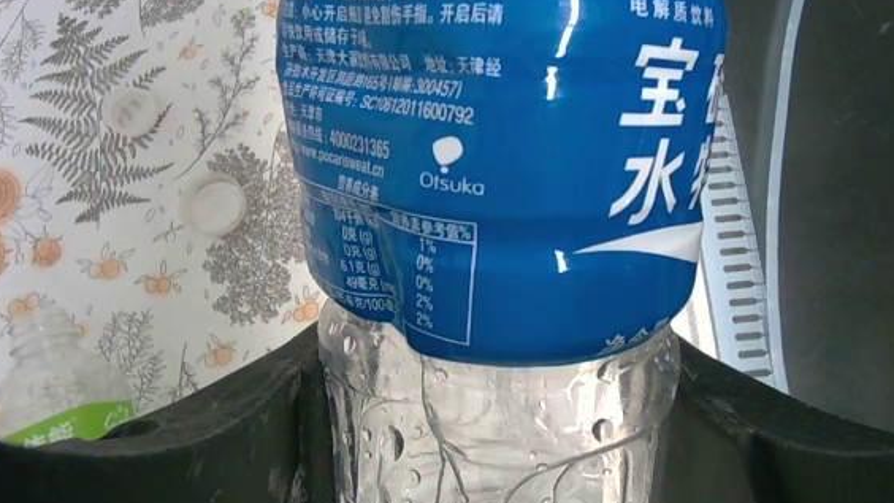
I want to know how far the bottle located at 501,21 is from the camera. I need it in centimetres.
approximately 6.1 cm

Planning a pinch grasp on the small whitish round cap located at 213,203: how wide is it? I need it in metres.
approximately 0.041 m

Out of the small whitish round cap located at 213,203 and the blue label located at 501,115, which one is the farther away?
the small whitish round cap

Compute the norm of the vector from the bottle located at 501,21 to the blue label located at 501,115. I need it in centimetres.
approximately 0.9 cm

